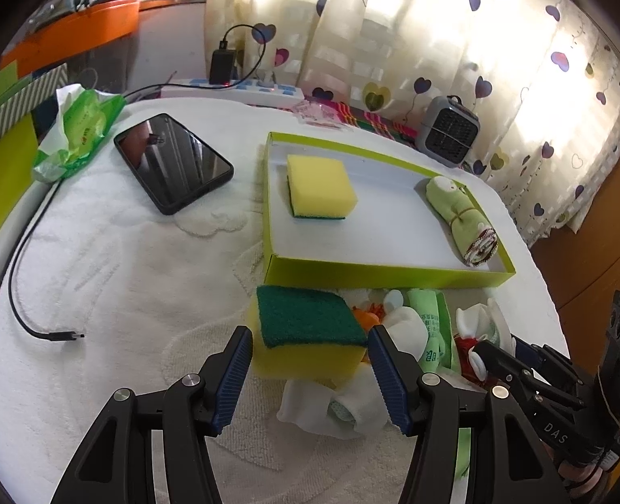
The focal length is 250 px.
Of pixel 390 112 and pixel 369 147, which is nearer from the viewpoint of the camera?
pixel 369 147

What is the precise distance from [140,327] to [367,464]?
0.538 feet

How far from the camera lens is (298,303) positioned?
131mm

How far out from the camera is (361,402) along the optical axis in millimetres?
109

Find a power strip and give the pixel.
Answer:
[245, 90]

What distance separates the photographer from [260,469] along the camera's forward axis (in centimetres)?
9.4

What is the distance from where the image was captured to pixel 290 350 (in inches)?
4.11

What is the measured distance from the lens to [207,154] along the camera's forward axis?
0.210 m

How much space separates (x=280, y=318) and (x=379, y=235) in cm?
13.9

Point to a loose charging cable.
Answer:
(11,283)

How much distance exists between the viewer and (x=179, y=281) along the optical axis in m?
0.148

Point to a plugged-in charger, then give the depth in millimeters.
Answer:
(221, 66), 316 millimeters

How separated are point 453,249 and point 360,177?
0.133m

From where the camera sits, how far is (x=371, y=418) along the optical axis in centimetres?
10.8

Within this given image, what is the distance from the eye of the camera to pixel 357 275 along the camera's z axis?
161 mm

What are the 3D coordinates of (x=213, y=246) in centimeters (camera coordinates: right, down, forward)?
(-7.0, -0.5, 17.2)

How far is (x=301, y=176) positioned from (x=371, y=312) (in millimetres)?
117

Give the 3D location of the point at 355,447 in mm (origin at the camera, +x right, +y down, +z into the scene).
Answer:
(27, 116, 114)

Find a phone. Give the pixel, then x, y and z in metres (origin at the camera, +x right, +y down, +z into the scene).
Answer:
(172, 163), at (-0.126, -0.083, 0.194)

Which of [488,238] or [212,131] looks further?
[212,131]

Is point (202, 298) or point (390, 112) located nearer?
point (202, 298)

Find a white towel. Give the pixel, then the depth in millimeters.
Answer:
[119, 283], 133 millimeters
